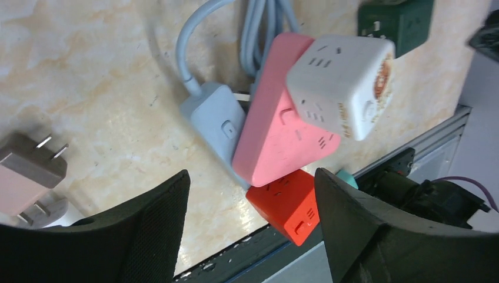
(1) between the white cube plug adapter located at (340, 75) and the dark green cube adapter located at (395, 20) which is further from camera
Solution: The dark green cube adapter is more distant.
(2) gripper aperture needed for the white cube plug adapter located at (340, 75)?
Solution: About 77 millimeters, judging by the image.
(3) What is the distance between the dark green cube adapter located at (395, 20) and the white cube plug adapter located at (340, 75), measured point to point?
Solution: Around 157 millimeters.
